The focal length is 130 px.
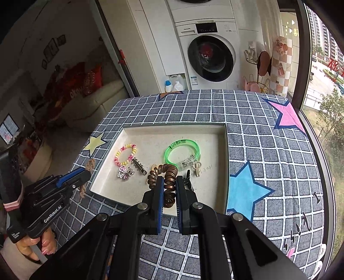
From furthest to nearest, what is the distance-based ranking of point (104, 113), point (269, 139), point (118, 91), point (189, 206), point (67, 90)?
point (67, 90)
point (118, 91)
point (104, 113)
point (269, 139)
point (189, 206)

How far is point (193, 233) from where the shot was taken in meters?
0.062

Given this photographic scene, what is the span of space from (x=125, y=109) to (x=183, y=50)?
1.070 m

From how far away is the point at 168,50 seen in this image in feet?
3.750

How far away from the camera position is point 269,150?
0.777 feet

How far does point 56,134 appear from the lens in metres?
2.118

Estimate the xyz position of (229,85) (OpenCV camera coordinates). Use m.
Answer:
(0.668, -0.668, 1.220)

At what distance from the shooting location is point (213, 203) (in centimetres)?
21.1

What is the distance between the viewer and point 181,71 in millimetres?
1323

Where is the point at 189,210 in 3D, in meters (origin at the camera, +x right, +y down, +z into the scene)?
(0.013, 0.038, 0.072)

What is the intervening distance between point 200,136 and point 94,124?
4.211 feet

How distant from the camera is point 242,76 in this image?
108.9 centimetres

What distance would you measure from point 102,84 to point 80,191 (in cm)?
163.0

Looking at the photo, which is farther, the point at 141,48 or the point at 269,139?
the point at 141,48

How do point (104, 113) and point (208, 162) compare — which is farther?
point (104, 113)

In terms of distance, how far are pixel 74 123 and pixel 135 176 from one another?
1586 mm

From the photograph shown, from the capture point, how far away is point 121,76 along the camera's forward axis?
3.988 feet
